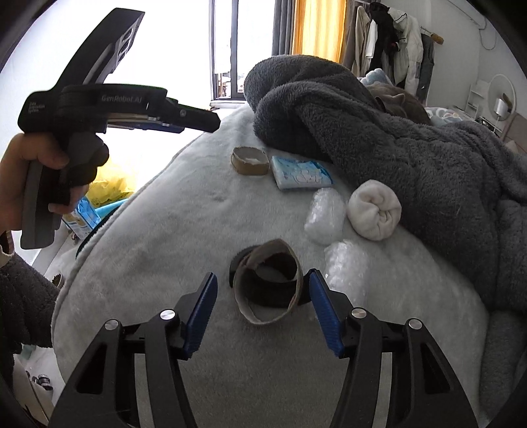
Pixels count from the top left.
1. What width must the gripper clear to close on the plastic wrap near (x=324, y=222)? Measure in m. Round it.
Approximately 0.04 m.
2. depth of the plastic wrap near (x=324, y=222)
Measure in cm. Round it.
Approximately 18 cm.
